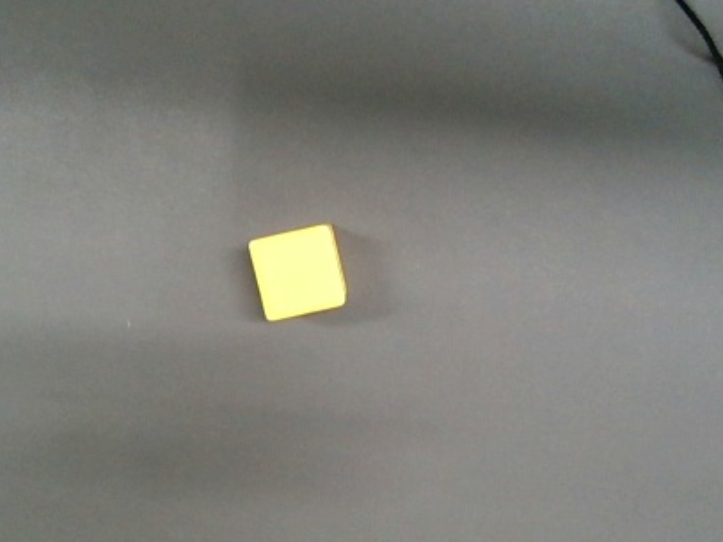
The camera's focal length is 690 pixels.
Question: distance from the point at x=642, y=503 to the block at x=295, y=272? (in m)
Answer: 0.298 meters

Question: How far does the camera sit from the point at x=210, y=107? (in m)
Answer: 0.457 meters

Question: So how far away from us is the block at x=295, y=272 in this picture? (in m)
Answer: 0.415 meters

Question: Looking at this photo, what's the depth of the point at x=642, y=503? (in m)
Answer: 0.483 meters

Question: the camera and the point at x=381, y=398 more than 1 meter apart? Write 1 for yes and 0 for no.
Answer: 0

Question: Compute the depth of the point at x=224, y=320 in camera coordinates. (in m)
Answer: 0.468 meters

Question: Estimate the camera's range to the point at x=226, y=196. (in m)
Answer: 0.462 meters

Question: How far would I have to move to get from the point at x=226, y=196 to the point at x=224, y=320 in a straight line? (in m)
Answer: 0.084 meters

